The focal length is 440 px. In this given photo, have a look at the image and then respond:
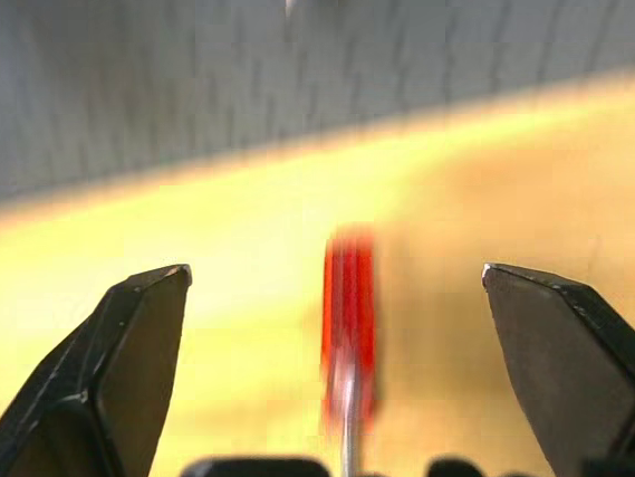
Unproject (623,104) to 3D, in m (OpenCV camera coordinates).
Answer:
(0.159, -0.070, 0.234)

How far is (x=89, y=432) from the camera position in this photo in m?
0.060

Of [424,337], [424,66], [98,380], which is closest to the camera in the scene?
[98,380]

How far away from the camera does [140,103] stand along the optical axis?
0.253m

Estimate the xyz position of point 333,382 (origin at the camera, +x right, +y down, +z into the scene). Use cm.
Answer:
(0.7, 6.4, 19.4)

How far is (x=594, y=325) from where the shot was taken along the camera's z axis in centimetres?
7.1

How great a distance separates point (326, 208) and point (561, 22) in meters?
0.148

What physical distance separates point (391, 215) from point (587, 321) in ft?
0.546

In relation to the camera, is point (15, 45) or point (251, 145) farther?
point (251, 145)

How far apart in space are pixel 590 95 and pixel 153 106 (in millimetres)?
245

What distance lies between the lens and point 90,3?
0.653 ft

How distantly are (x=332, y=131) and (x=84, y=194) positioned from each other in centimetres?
18.7

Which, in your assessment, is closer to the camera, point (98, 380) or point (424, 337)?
point (98, 380)

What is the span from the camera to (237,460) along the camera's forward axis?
0.172 feet

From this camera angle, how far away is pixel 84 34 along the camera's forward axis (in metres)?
0.213

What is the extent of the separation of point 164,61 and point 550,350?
0.734 feet

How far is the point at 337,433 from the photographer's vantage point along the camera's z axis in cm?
18.8

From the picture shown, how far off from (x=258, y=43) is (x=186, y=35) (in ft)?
0.116

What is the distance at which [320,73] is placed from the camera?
0.238m

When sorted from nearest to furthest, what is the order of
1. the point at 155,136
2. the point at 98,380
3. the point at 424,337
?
the point at 98,380, the point at 424,337, the point at 155,136

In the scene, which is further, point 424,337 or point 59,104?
point 59,104

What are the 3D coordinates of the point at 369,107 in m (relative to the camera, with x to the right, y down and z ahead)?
(0.030, -0.076, 0.260)

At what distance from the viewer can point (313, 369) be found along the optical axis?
206 millimetres
